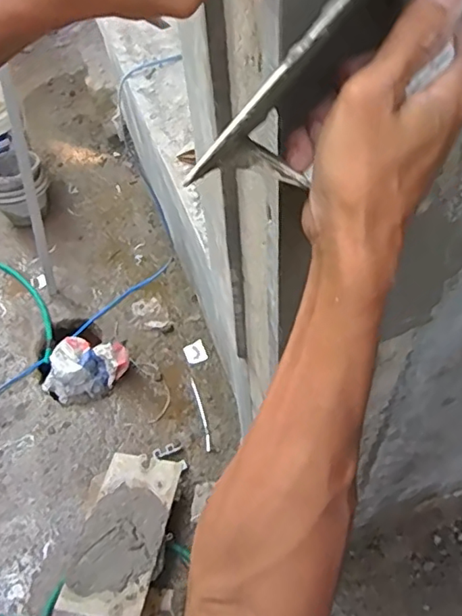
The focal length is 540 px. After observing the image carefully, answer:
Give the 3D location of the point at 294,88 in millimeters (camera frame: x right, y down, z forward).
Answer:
(39, -134, 327)

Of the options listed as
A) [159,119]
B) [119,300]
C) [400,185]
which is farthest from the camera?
[119,300]

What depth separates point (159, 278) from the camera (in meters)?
2.011

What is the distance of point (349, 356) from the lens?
270 mm

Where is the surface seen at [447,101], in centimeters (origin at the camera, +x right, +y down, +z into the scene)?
(10.0, -9.5, 24.7)

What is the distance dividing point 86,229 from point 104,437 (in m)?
0.957

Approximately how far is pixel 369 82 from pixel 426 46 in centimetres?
3.2

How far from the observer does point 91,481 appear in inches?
58.99

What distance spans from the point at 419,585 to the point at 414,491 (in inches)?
11.87

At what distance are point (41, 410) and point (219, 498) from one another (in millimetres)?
1517

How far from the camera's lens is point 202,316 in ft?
6.094

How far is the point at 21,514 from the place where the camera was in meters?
1.473

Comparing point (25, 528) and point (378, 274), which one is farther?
point (25, 528)

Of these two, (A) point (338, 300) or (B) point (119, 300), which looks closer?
(A) point (338, 300)

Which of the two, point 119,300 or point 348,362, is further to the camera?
point 119,300

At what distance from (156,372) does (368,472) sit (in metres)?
0.949

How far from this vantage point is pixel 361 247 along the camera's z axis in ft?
0.827

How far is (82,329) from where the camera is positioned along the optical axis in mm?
1904

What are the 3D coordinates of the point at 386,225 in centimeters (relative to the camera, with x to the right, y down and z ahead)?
(7.3, -3.9, 25.2)

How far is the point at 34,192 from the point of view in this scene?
200.9cm

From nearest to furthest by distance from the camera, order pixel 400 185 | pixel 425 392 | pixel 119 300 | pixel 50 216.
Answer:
pixel 400 185 < pixel 425 392 < pixel 119 300 < pixel 50 216

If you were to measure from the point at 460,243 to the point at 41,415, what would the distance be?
148.4cm

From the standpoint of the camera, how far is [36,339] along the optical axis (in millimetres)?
1887
